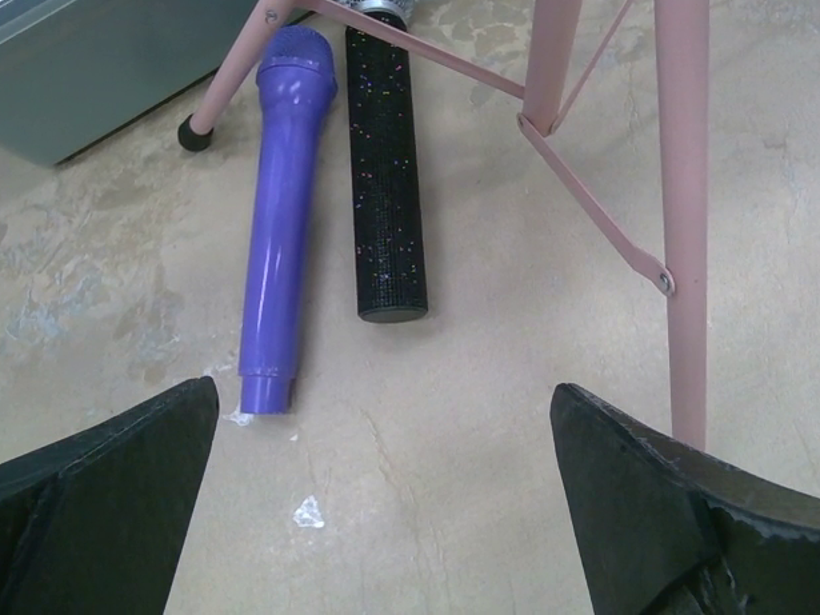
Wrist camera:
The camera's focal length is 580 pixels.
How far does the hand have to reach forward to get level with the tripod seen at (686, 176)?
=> 65 mm in the pointing direction.
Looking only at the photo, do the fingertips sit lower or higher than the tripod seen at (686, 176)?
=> The fingertips are lower in the photo.
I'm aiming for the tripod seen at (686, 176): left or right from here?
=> Pretty sure it's right.
